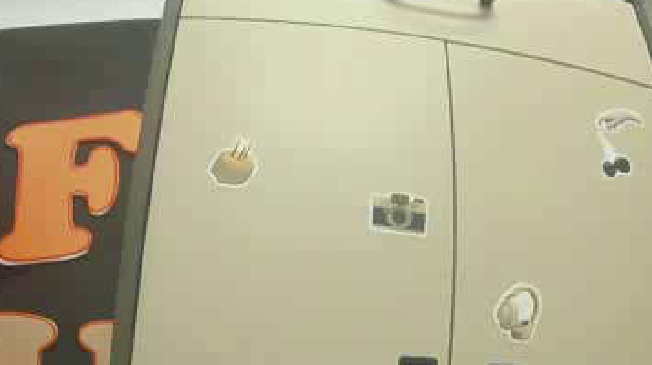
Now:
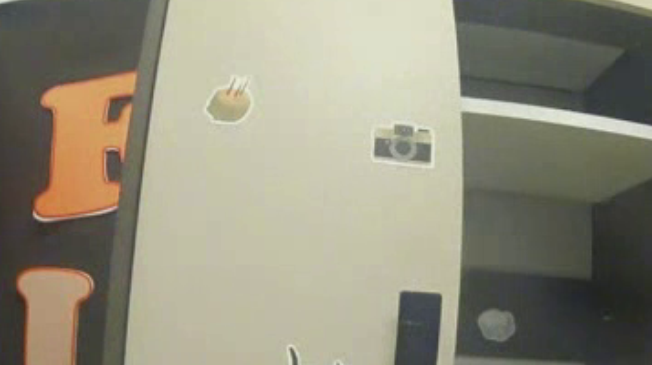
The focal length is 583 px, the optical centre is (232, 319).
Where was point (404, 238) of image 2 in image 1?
[400, 304]
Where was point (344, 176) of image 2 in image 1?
[342, 242]
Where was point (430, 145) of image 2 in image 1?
[424, 214]
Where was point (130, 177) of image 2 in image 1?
[127, 233]
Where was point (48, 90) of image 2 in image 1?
[14, 128]
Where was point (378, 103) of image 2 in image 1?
[377, 171]
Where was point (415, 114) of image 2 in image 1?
[411, 183]
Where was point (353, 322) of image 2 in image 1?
out of view
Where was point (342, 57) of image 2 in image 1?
[343, 123]
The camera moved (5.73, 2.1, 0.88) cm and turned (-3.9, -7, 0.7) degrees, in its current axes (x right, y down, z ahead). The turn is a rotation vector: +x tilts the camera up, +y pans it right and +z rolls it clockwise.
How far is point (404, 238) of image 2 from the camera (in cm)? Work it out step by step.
In image 1: (400, 304)
Lens distortion: too large to triangulate
Depth: about 41.5 cm
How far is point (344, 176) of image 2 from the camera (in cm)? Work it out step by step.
In image 1: (342, 242)
Lens distortion: too large to triangulate
Depth: about 42.5 cm
